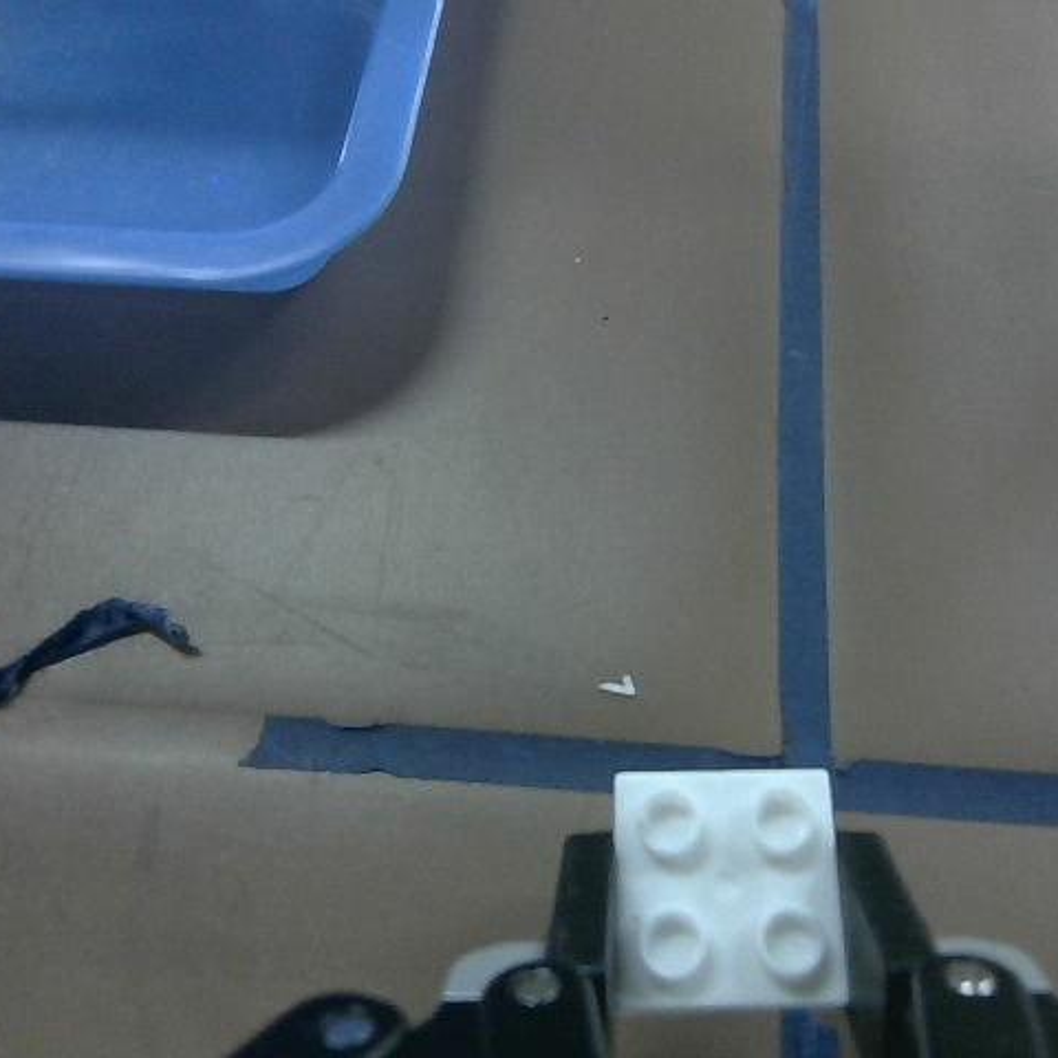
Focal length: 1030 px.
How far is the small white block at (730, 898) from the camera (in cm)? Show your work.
True size: about 3.1 cm
Edge pixels: (728, 773), (732, 1009)
Size in the image = sqrt((732 - 728)^2 + (1009 - 773)^2) = 236 px
Depth = focal length * true size / size in the image = 1030 * 3.1 / 236 = 13.5 cm
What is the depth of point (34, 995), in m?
0.17
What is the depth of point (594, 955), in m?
0.12
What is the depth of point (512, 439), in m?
0.23
